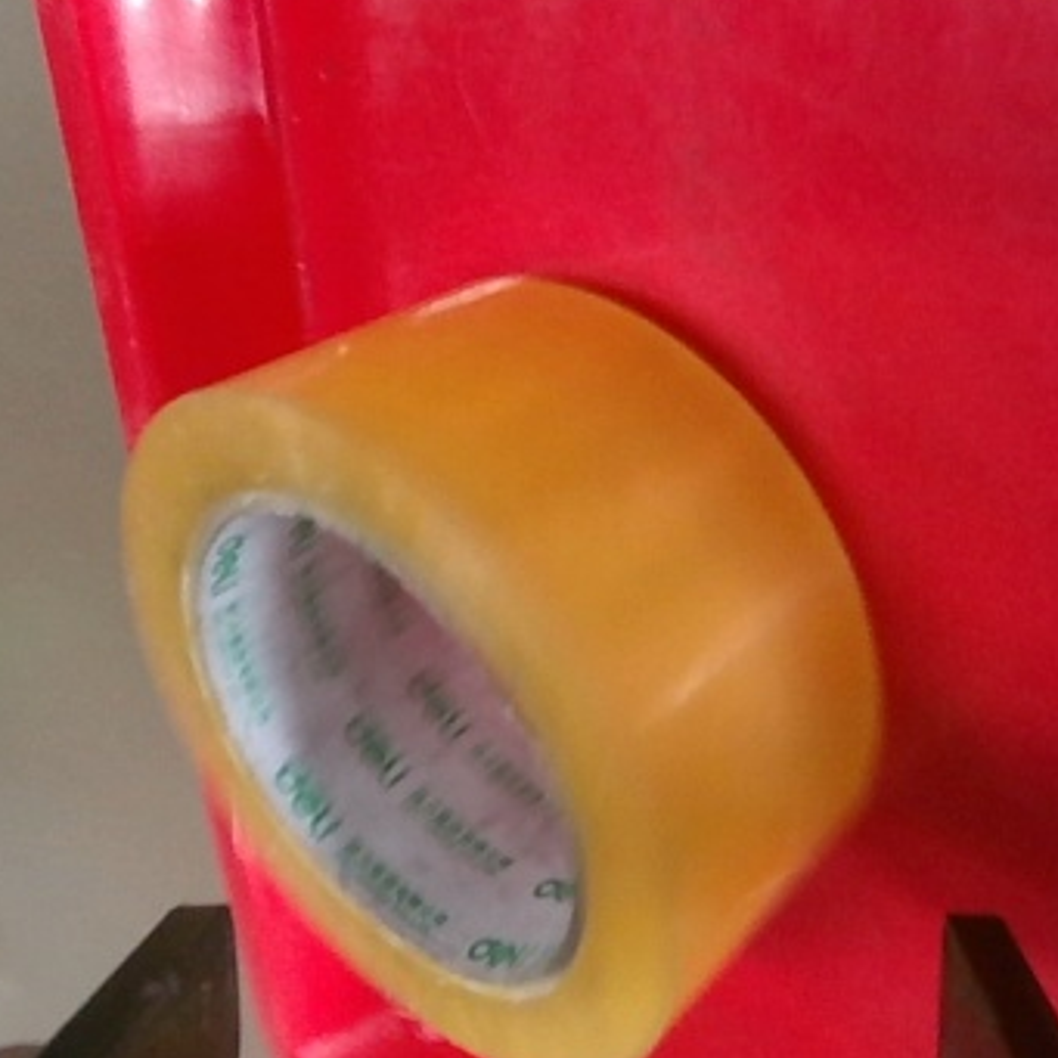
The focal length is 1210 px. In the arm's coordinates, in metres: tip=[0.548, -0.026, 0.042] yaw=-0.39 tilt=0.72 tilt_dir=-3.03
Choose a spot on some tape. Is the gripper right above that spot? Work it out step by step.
Tape: pixel (504, 615)
Where the gripper would land: (602, 941)
Error right in the picture ≈ -0.007 m
Error up in the picture ≈ 0.051 m
Picture right, in the arm's axes = (cos(yaw), sin(yaw)) = (cos(-0.39), sin(-0.39)) = (0.925, -0.380)
Picture up, in the arm's axes = (-sin(yaw), cos(yaw)) = (0.380, 0.925)
Move = error right · picture right + error up · picture up = -0.007 · (0.925, -0.380) + 0.051 · (0.380, 0.925) = (0.013, 0.050) m
New position = tip + move = (0.548, -0.026) + (0.013, 0.050) = (0.561, 0.024) m
Length of the move = √(0.013² + 0.050²) = 0.052 m
Lined up (within 0.02 m)? 0.052 ≥ 0.02, so no
